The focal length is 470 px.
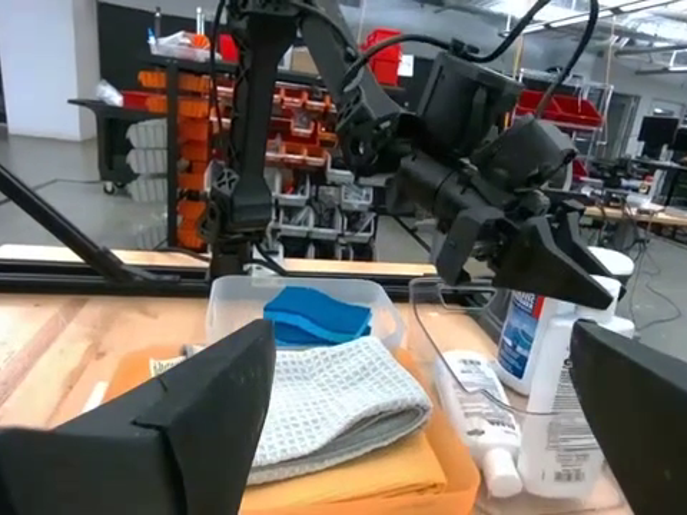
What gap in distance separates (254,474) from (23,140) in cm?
600.7

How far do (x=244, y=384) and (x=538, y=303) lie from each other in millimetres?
447

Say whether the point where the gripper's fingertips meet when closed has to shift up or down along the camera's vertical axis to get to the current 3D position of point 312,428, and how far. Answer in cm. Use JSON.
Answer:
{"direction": "down", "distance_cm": 10.3}

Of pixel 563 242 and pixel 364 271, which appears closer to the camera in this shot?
pixel 563 242

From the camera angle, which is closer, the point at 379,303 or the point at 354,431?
the point at 354,431

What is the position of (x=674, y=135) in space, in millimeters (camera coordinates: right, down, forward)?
(3389, -1254, 4432)

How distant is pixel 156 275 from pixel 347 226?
2143mm

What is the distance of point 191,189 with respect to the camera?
2.860 meters

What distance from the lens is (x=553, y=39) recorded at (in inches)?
183.37

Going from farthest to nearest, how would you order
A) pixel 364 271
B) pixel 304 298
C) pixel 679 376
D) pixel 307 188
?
1. pixel 307 188
2. pixel 364 271
3. pixel 304 298
4. pixel 679 376

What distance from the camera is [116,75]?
14.502 feet

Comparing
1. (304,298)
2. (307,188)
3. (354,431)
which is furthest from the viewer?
(307,188)

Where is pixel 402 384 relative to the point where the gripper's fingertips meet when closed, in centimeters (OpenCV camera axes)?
(2.6, 7.9, 24.5)

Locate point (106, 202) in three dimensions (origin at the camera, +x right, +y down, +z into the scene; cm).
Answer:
(-184.9, -43.3, 380.0)

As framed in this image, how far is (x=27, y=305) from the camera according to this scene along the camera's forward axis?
612mm

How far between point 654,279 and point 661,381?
4556 millimetres

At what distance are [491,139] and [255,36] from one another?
0.317 meters

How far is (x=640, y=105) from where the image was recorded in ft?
15.436

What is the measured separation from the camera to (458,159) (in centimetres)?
38.3

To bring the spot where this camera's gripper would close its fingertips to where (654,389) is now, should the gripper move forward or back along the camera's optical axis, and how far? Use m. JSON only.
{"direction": "back", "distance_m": 0.035}

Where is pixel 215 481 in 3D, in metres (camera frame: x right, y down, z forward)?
(-0.021, 0.037, 0.078)

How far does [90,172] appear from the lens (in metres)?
4.374

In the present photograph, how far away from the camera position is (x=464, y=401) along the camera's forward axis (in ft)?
1.392

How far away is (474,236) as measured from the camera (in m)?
0.297

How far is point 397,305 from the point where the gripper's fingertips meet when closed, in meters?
0.618

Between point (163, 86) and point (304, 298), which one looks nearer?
point (304, 298)

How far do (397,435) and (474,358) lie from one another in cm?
18.5
